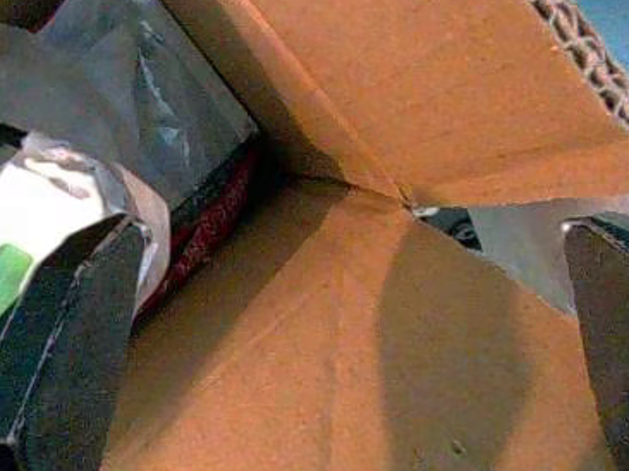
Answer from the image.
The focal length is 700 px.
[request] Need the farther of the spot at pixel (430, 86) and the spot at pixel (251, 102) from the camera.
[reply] spot at pixel (251, 102)
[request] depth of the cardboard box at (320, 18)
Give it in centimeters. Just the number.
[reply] 14.6
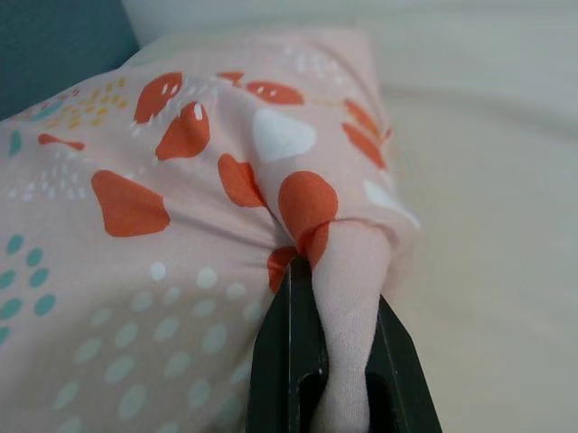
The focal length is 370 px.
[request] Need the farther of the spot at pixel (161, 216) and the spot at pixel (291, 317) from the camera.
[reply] spot at pixel (161, 216)
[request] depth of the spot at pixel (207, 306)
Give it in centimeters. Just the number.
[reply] 10.4
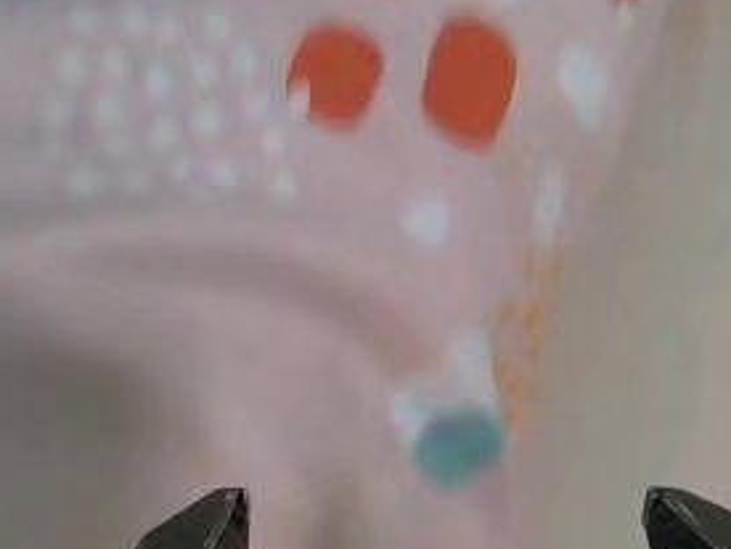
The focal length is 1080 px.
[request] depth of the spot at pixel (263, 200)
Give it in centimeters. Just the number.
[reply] 24.5
